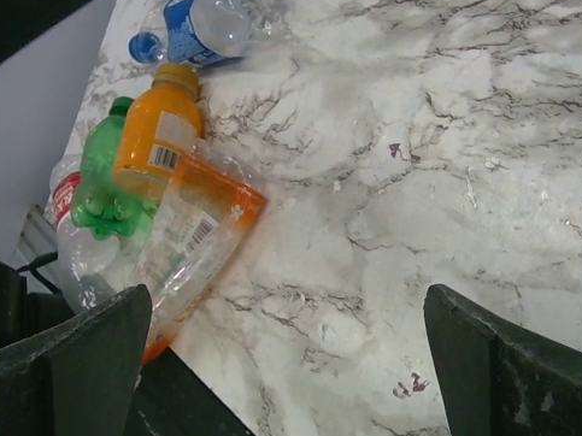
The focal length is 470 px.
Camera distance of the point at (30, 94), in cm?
Maybe 64.5 centimetres.

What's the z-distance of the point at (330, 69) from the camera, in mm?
Its depth is about 339 millimetres.

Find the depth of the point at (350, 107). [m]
Somewhere near 0.319 metres.

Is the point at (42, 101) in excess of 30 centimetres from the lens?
Yes.

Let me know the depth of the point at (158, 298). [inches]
About 13.5 inches from the camera.

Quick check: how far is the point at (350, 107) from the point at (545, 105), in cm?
It comes to 12.5 centimetres.

